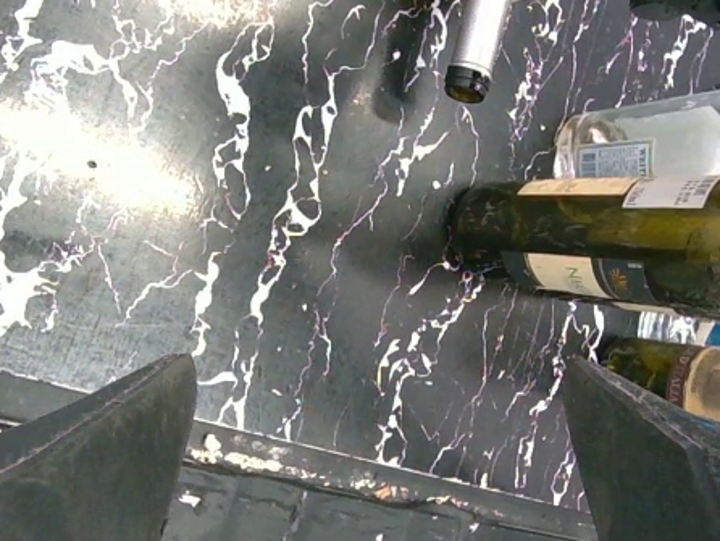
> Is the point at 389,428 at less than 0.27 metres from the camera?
No
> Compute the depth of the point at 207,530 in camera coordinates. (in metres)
About 0.365 metres
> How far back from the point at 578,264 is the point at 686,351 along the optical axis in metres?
About 0.157 metres
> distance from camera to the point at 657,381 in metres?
About 0.526 metres
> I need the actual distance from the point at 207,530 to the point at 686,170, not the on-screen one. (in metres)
About 0.391 metres
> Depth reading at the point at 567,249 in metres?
About 0.370 metres
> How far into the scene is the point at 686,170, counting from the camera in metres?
About 0.431 metres
